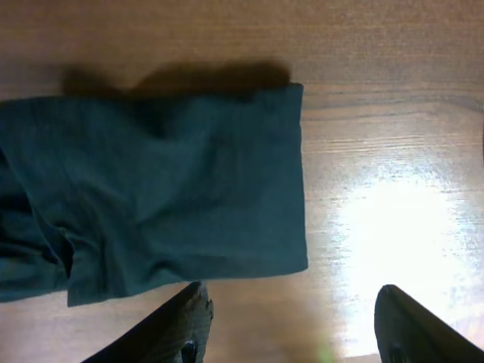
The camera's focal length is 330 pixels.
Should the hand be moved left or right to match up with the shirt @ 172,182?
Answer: Left
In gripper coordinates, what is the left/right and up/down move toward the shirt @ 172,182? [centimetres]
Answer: Left by 8.8 cm and down by 2.9 cm
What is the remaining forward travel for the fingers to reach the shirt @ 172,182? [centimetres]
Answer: 14.5 cm
